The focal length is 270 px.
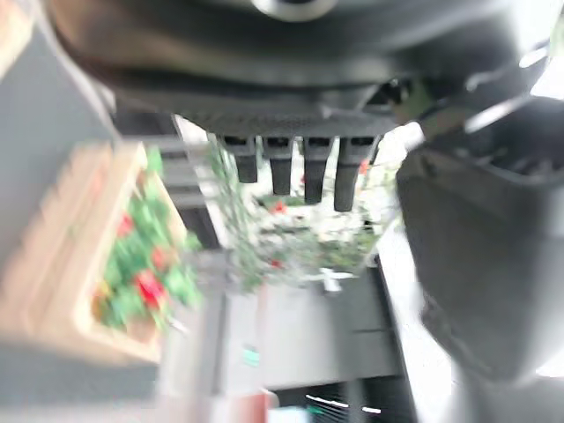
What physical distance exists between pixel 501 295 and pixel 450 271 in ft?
0.039

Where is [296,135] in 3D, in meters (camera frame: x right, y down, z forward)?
(0.000, -0.026, 0.084)

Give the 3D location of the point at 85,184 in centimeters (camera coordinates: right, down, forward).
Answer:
(-39.4, -6.2, 49.8)

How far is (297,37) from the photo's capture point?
1.81 inches

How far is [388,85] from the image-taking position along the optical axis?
0.060m

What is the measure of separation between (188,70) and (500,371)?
0.336 ft

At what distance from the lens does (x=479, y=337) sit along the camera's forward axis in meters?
0.071

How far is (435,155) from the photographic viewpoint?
0.062m

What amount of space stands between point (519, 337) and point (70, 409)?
0.764 meters

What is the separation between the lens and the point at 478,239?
0.064 metres

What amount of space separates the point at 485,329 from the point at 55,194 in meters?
0.634

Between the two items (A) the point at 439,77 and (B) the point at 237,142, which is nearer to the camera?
(A) the point at 439,77

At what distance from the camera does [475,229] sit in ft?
0.208

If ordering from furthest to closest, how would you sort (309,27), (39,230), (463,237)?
(39,230) > (463,237) > (309,27)

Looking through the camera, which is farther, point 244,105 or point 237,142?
point 237,142

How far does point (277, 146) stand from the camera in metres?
0.128

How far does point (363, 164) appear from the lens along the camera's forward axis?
125 millimetres

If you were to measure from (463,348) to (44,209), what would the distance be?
0.618m

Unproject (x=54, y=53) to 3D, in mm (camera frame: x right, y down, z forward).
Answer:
(-486, -327, 528)

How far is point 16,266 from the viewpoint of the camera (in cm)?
40.0

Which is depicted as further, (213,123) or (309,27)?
(213,123)

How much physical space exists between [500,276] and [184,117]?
8.2 centimetres

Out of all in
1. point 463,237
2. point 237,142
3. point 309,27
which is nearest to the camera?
point 309,27
